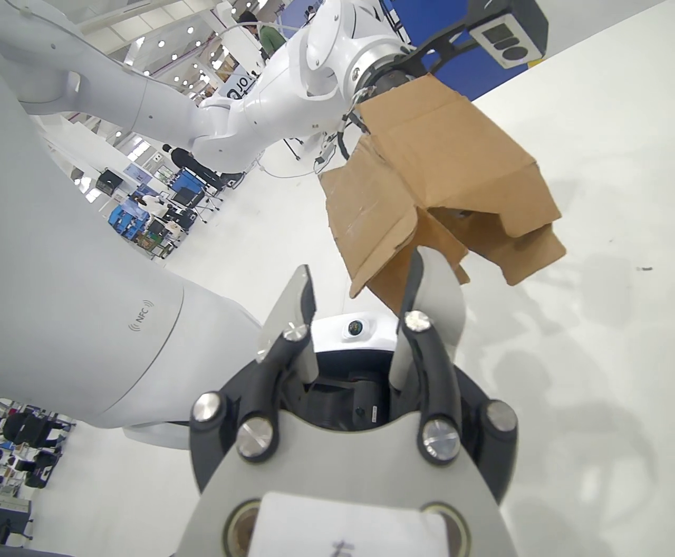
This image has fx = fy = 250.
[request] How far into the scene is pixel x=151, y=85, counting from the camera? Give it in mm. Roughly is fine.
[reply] 353 millimetres.
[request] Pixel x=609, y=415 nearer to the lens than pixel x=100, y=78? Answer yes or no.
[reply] Yes.
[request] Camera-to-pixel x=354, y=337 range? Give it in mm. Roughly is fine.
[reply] 742 millimetres.
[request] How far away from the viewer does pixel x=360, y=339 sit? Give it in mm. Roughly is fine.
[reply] 734 millimetres.
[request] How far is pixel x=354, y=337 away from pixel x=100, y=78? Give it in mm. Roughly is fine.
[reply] 736 millimetres.
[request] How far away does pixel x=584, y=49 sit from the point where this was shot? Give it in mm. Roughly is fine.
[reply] 412 millimetres.
